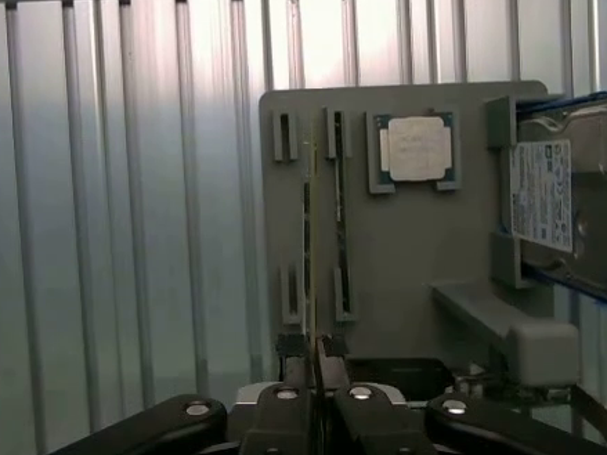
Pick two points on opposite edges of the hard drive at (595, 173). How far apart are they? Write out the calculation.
True span ≈ 10.2 cm
Endpoints: (594, 99), (599, 298)
Apparent span = sqrt((599 - 594)^2 + (298 - 99)^2) = 199 px
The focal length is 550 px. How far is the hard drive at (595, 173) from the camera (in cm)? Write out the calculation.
Distance from the camera = focal length * true span / apparent span = 550 * 10.2 / 199 = 28.2 cm
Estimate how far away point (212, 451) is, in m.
0.10
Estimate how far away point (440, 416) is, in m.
0.10
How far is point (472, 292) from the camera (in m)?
0.36
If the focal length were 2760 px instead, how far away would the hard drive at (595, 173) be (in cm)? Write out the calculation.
Distance from the camera = focal length * true span / apparent span = 2760 * 10.2 / 199 = 141.5 cm
